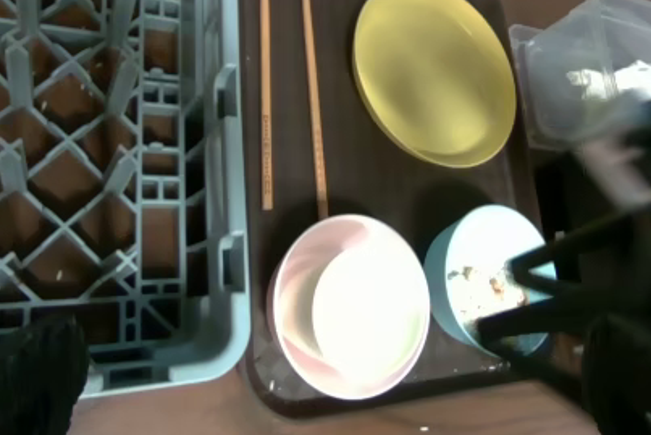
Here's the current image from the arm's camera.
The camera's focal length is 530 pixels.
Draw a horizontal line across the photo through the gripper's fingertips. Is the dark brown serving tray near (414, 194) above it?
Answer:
Yes.
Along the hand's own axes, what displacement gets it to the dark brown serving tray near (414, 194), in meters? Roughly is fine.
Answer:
Go 0.08 m right, 0.16 m down and 0.33 m forward.
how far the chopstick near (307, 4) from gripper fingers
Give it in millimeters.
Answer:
Roughly 394 mm.
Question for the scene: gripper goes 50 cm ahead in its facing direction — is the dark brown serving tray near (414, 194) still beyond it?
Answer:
No.
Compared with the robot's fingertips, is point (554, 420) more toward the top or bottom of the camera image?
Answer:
Point (554, 420) is nearer the bottom of the camera image than the robot's fingertips.
